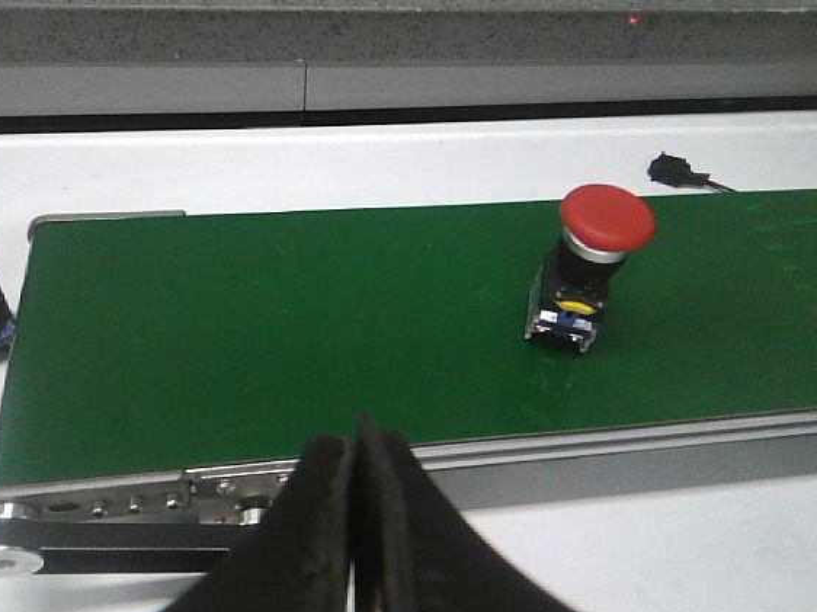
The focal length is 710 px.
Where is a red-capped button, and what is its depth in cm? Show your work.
Pixel: (602, 214)
Edges: (563, 218), (653, 218)
Apparent span = 653 - 563 = 90 px
Real span: about 3.7 cm
Distance = focal length * real span / apparent span = 710 * 3.7 / 90 = 29.2 cm
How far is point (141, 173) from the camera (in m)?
0.504
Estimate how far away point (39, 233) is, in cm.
36.7
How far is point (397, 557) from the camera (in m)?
0.080
